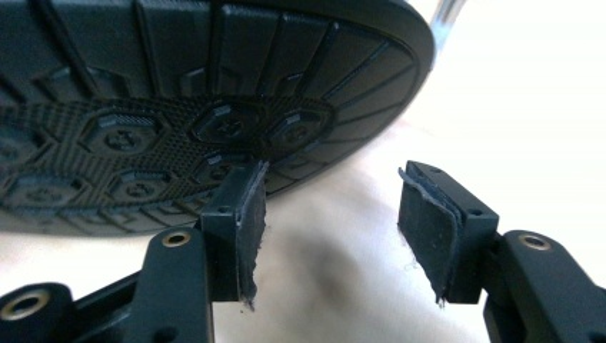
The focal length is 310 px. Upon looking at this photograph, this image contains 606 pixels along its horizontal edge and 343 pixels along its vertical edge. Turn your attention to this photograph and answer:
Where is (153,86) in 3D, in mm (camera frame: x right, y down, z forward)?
(-32, -18, 66)

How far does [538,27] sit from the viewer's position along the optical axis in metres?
0.22

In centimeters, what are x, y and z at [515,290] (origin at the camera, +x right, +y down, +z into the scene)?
(4.3, 2.4, 6.2)

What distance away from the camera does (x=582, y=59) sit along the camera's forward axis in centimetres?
21.1

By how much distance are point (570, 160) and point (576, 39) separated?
0.371 feet

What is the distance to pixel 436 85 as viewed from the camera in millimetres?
187

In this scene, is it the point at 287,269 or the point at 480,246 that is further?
the point at 287,269

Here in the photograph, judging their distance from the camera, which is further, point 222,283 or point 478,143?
point 478,143

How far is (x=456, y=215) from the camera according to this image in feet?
0.25

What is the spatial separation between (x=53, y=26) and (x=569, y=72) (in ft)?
0.88

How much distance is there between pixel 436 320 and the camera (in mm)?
130

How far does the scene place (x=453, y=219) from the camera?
0.08 m

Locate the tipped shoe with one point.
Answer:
(179,107)

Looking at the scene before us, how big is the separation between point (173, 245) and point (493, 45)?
0.775 ft

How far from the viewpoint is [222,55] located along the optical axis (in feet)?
0.21

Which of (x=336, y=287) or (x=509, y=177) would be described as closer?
(x=336, y=287)

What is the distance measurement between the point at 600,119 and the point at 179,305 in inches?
9.78

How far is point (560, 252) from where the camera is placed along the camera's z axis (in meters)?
0.06
